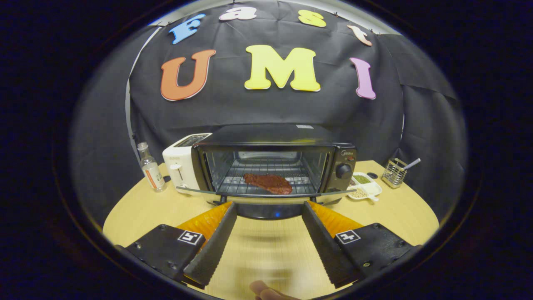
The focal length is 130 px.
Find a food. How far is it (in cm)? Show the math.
Position in the image: (271, 182)
Edges: (244, 178), (292, 187)
Size in the image = sqrt((292 - 244)^2 + (187 - 178)^2) = 49 px
Real size ≈ 11.6 cm
Depth = focal length * real size / size in the image = 130 * 11.6 / 49 = 30.8 cm
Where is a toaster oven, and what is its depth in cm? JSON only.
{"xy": [213, 158], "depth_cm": 29.1}
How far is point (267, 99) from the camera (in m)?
0.544
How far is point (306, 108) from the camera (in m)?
0.568
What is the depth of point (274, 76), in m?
0.509
